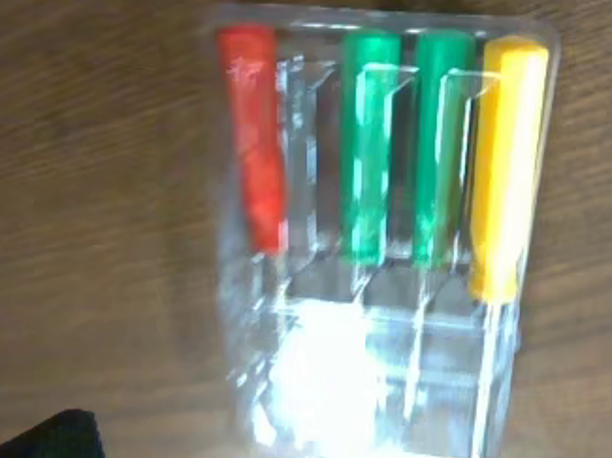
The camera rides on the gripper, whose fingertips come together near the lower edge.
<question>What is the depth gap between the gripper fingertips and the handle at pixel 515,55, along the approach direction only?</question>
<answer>44 millimeters.</answer>
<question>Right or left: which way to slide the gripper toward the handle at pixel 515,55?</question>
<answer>Right.</answer>
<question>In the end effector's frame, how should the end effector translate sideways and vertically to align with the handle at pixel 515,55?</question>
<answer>Right 22 millimeters, up 51 millimeters.</answer>
